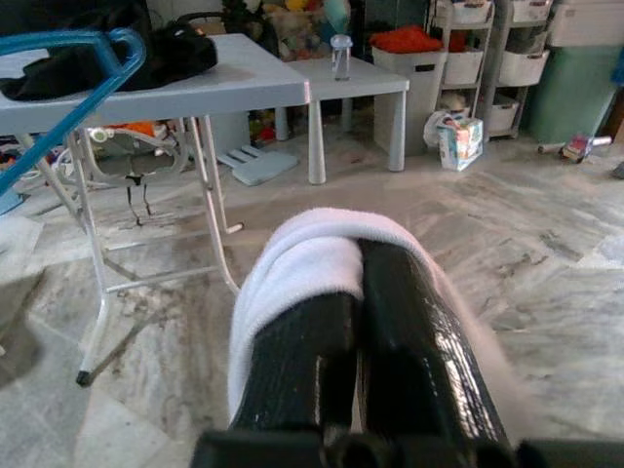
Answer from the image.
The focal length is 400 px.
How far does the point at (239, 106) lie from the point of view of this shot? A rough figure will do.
Somewhere near 27 inches.
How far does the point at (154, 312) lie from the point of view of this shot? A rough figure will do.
Somewhere near 48 inches.
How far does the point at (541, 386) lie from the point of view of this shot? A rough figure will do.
Somewhere near 38 inches.
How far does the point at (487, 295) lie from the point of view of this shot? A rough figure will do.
Somewhere near 49 inches.
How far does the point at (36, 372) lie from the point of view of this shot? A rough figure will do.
Somewhere near 42 inches.
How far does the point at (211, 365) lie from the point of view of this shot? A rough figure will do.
Somewhere near 41 inches.
